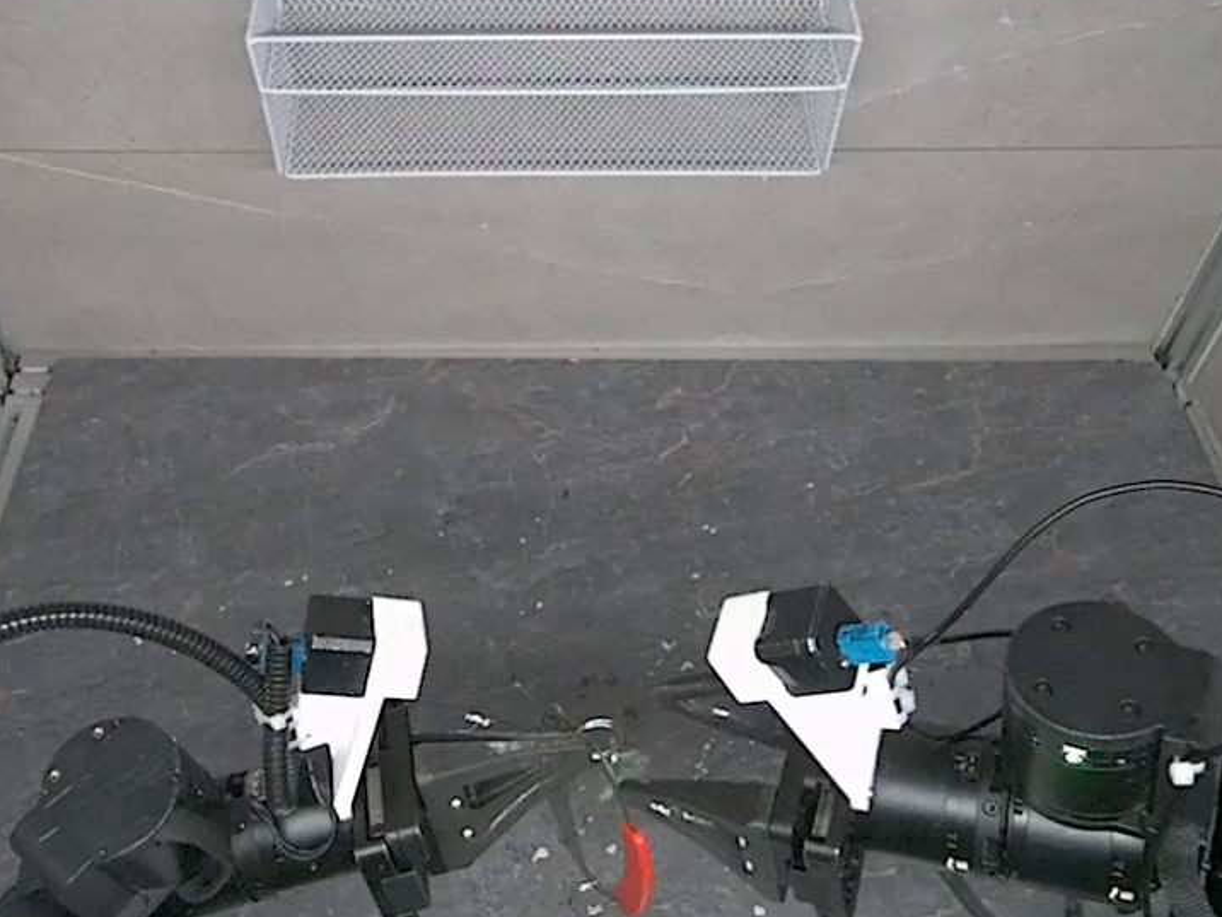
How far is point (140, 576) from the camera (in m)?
1.070
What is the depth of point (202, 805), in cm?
50.0
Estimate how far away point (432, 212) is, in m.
1.143
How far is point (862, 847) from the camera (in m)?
0.500
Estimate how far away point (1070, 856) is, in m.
0.460
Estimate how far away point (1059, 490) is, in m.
1.138
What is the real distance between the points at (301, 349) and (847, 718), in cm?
86.6
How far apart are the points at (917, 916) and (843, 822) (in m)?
0.479
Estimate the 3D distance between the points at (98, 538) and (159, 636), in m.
0.679
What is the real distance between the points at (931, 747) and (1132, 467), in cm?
78.0
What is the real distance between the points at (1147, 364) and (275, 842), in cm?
104.6
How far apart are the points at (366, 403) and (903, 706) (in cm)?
80.1
